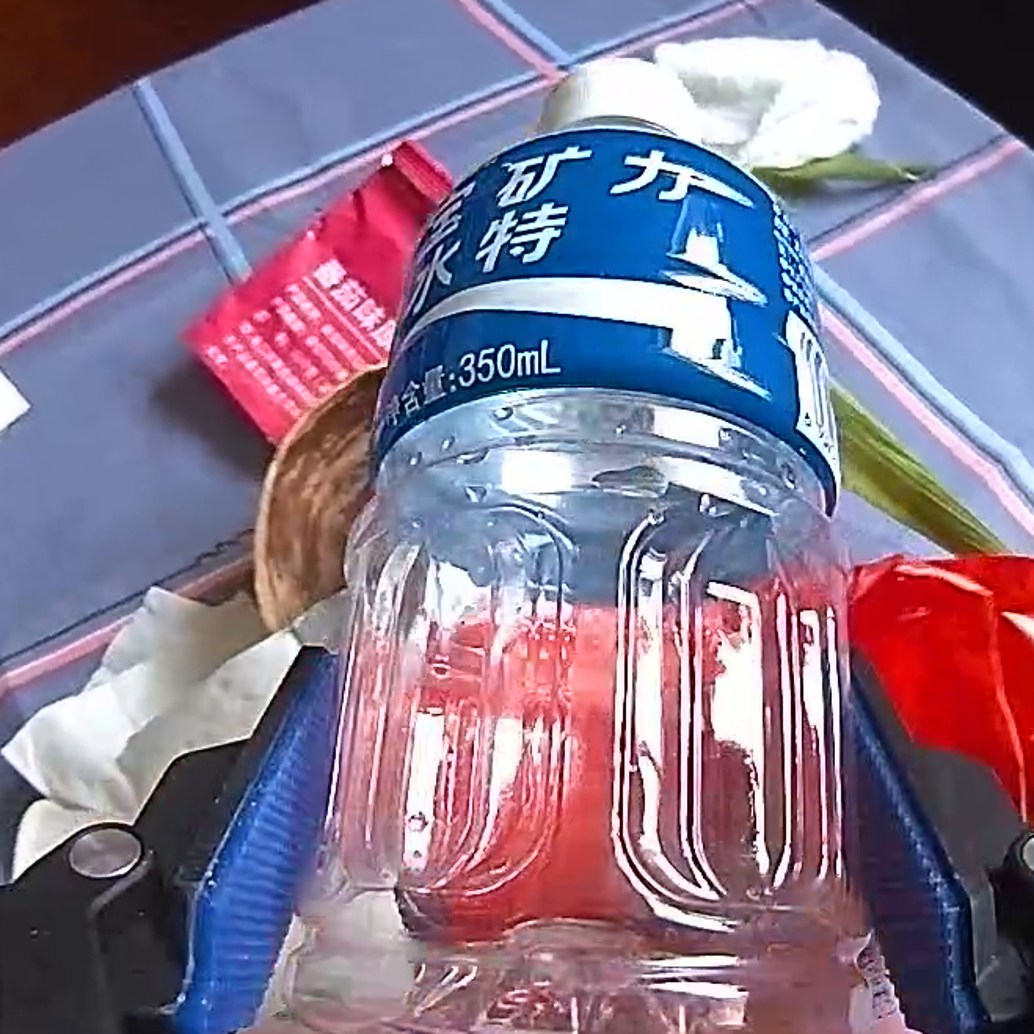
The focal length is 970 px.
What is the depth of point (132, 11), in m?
1.027
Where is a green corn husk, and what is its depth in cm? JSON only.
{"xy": [877, 468], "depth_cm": 25.6}
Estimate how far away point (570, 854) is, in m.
0.086
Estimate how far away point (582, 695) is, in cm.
9.3
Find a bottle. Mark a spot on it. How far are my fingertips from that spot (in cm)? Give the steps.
Where the fingertips would meet: pixel (572, 682), depth ≈ 13.1 cm
Bottle: pixel (581, 851), depth ≈ 8.6 cm
Forward = object depth − fingertip depth = 8.6 − 13.1 = -4.5 cm
Right of the fingertips ≈ 0.1 cm
Down from the fingertips ≈ 0.5 cm
Straight-line distance = √(forward² + right² + down²) = √((-4.5)² + 0.1² + 0.5²) = 4.5 cm
